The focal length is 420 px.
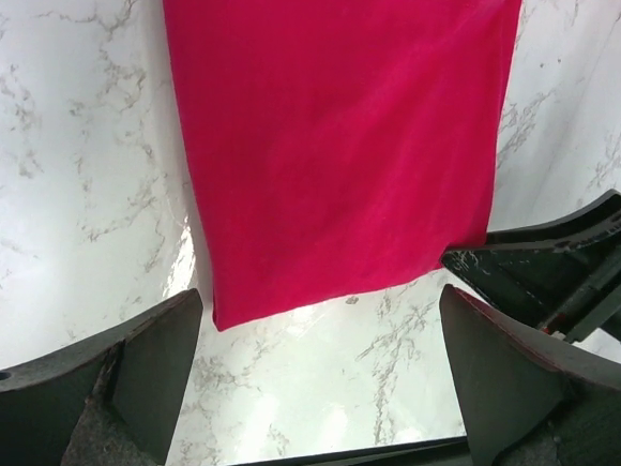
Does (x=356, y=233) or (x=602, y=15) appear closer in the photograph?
(x=356, y=233)

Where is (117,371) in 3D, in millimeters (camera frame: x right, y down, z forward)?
(-41, 29, 89)

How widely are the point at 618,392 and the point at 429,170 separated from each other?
22.4 cm

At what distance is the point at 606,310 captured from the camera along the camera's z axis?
247 millimetres

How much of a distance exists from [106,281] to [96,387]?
5.81 inches

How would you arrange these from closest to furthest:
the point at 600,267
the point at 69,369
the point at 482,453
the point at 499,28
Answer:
1. the point at 69,369
2. the point at 482,453
3. the point at 600,267
4. the point at 499,28

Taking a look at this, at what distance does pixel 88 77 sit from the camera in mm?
184

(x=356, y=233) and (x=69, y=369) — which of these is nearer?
(x=69, y=369)

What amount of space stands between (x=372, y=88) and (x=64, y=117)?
0.484ft

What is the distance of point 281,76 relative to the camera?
0.206 m

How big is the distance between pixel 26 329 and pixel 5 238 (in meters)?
0.047

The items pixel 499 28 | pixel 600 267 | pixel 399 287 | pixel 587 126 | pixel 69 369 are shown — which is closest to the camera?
pixel 69 369

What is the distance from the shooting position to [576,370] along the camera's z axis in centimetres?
7.4

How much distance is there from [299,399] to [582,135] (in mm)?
350

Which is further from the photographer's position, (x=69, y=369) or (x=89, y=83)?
(x=89, y=83)

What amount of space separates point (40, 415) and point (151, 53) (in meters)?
0.171

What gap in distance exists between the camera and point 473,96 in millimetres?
275

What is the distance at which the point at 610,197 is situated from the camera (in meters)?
0.277

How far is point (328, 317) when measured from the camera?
29.9cm

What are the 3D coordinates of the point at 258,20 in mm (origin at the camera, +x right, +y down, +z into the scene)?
(-24, -97, 195)

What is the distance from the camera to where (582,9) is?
0.331 m

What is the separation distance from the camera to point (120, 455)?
9.0cm

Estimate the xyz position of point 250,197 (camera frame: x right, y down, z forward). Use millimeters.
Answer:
(-31, -18, 221)
